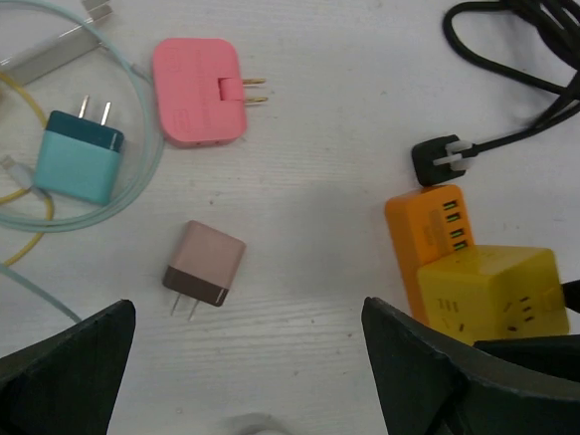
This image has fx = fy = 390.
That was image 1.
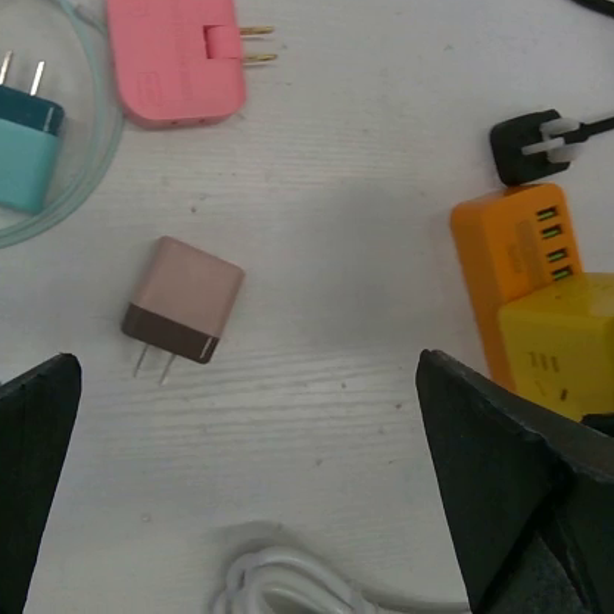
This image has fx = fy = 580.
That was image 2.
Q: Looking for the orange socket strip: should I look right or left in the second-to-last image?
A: right
